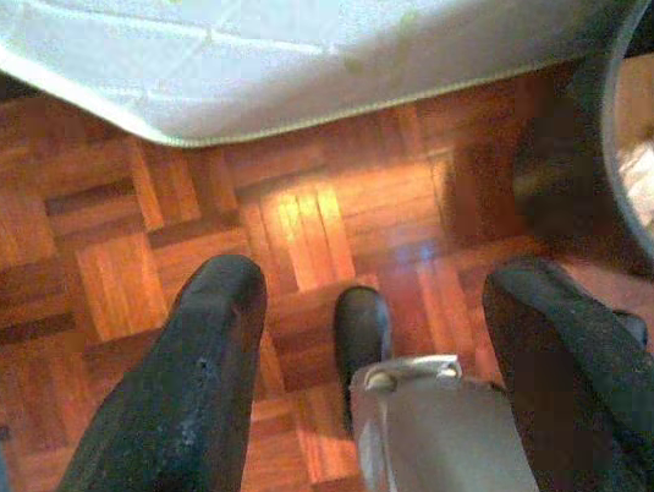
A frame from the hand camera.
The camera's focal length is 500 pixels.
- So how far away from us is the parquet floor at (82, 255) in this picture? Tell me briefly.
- About 25.8 inches from the camera.
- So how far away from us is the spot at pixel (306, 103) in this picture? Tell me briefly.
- About 18.9 inches from the camera.
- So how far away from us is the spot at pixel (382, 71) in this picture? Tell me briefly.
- About 17.7 inches from the camera.
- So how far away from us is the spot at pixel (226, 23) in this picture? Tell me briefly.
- About 11.4 inches from the camera.
